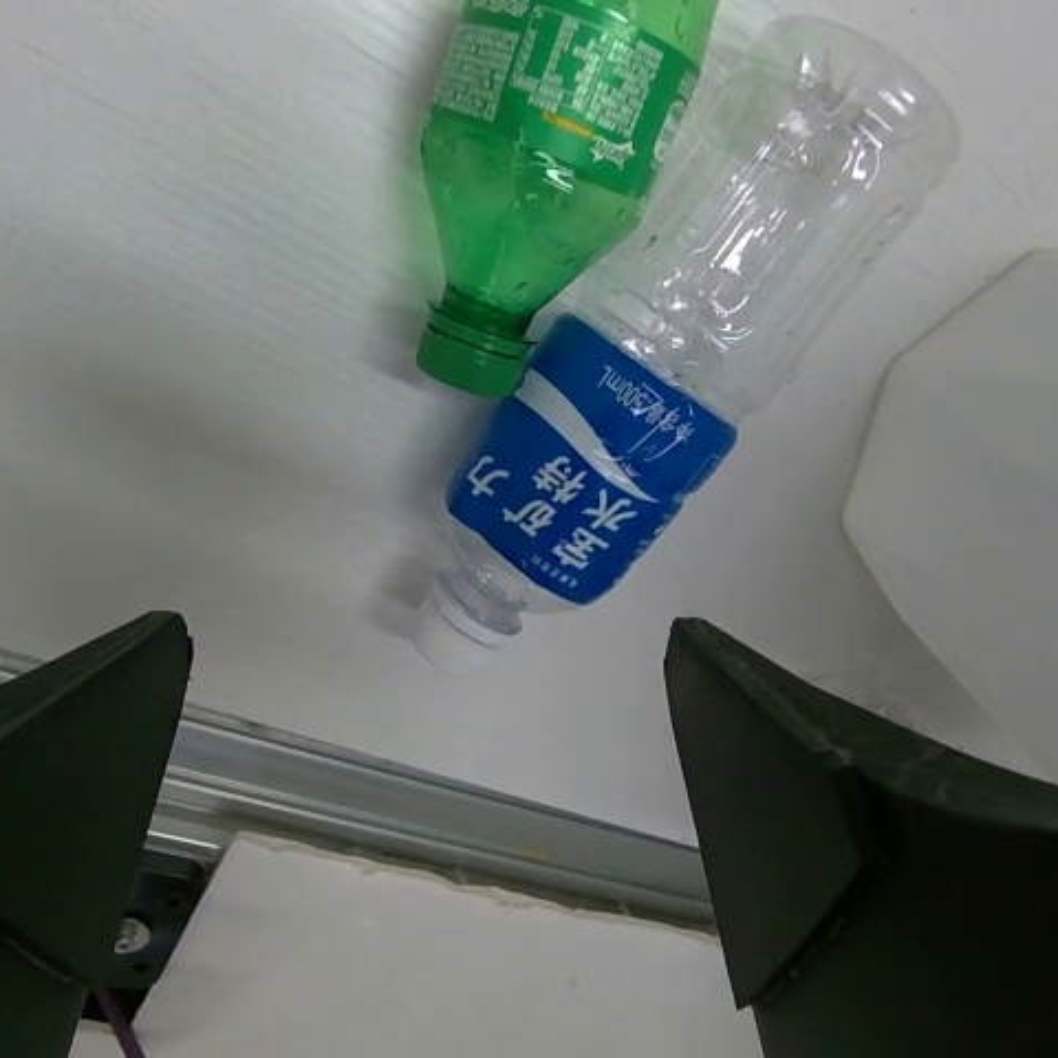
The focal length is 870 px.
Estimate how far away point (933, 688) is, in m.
0.391
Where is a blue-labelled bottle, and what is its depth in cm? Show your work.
Pixel: (825, 142)
Edge pixels: (428, 655), (891, 55)
Size in pixels = sqrt((891 - 428)^2 + (655 - 55)^2) = 758 px
Physical size: about 21.1 cm
Distance from the camera = focal length * physical size / size in pixels = 870 * 21.1 / 758 = 24.2 cm
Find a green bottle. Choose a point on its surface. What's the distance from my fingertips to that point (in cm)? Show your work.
Where the fingertips would meet: pixel (421, 635), depth: about 14.9 cm
Green bottle: pixel (565, 93), depth: about 19.7 cm
Ahead = object depth - fingertip depth = 19.7 - 14.9 = 4.8 cm
Right of the fingertips: about 3.1 cm
Down from the fingertips: about -11.8 cm
Straight-line distance = sqrt(ahead^2 + right^2 + down^2) = sqrt(4.8^2 + 3.1^2 + (-11.8)^2) = 13.1 cm
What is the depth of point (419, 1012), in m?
0.417
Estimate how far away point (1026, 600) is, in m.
0.251
